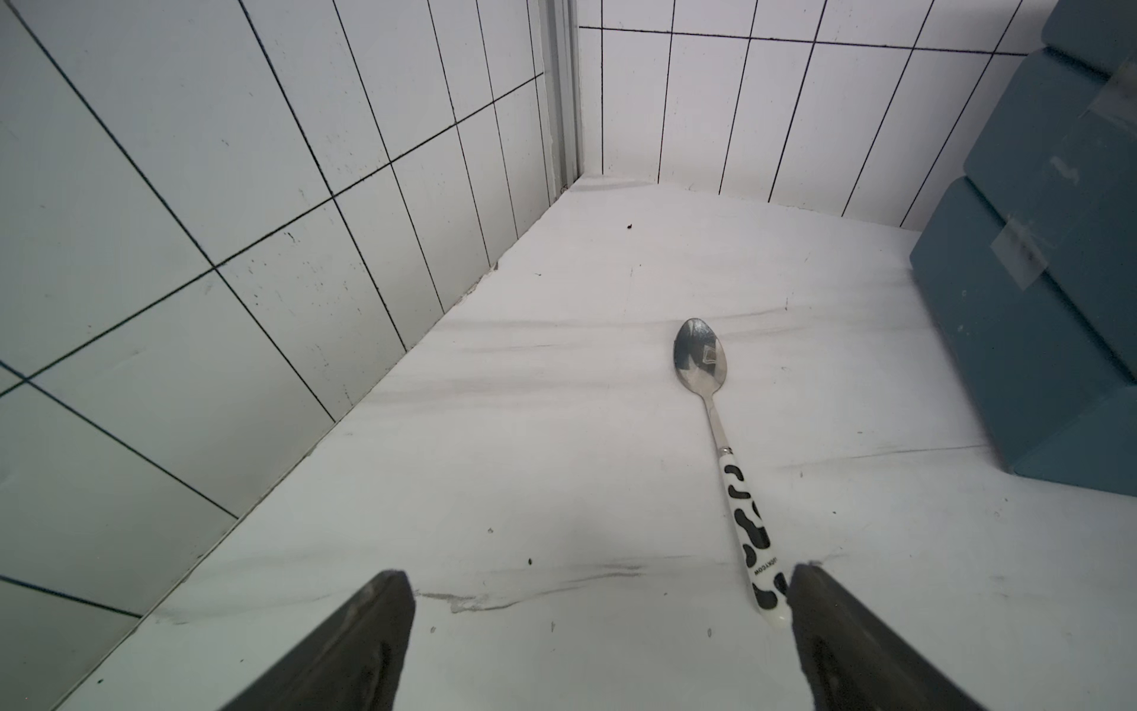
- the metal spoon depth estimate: 266mm
